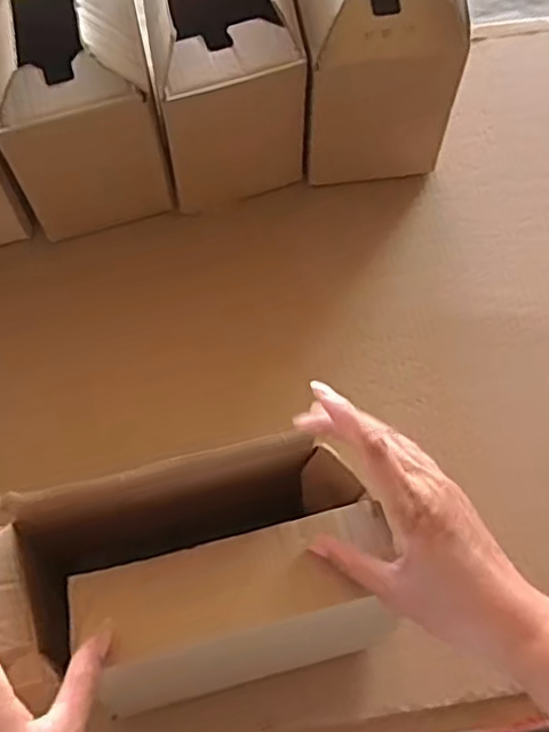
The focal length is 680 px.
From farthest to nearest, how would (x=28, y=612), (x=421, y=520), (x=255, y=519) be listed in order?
(x=255, y=519)
(x=28, y=612)
(x=421, y=520)

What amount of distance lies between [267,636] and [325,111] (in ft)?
1.457

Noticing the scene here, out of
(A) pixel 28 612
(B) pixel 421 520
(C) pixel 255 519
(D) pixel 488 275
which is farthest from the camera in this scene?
(D) pixel 488 275

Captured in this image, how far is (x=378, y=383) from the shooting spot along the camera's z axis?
0.589 m

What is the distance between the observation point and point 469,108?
707mm

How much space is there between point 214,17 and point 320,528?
0.438m

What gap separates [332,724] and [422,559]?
0.207m

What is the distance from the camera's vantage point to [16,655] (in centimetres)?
36.9

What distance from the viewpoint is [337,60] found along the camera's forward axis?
566 millimetres

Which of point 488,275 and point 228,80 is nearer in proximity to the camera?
point 228,80

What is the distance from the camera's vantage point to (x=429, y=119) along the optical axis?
0.619 metres

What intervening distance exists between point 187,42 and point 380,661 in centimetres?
51.0

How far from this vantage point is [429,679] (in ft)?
1.617

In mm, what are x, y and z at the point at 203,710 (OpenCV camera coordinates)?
(-50, 239, 497)

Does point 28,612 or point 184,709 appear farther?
point 184,709

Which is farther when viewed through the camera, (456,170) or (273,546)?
(456,170)

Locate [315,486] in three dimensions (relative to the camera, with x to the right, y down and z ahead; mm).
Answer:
(26, 76, 446)

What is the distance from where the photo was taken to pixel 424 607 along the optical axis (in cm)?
35.6

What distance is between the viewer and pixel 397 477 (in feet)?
1.168

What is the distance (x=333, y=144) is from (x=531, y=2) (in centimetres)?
164.8

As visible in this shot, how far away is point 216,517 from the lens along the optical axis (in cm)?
46.8

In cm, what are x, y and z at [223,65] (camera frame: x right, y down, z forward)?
(-4.3, -25.3, 54.7)
